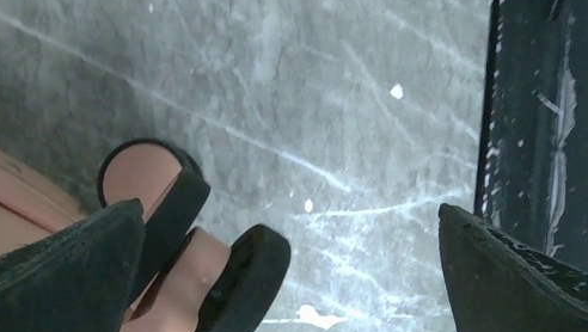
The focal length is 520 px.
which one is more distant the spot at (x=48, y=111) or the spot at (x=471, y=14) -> spot at (x=471, y=14)
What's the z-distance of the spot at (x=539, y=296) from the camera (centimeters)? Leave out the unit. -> 8.4
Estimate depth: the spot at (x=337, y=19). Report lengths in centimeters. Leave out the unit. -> 36.6
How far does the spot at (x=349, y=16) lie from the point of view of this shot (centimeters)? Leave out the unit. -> 36.8
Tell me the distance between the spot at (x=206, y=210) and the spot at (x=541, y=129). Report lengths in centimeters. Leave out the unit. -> 27.2
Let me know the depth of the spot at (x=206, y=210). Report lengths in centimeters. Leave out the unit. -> 35.7
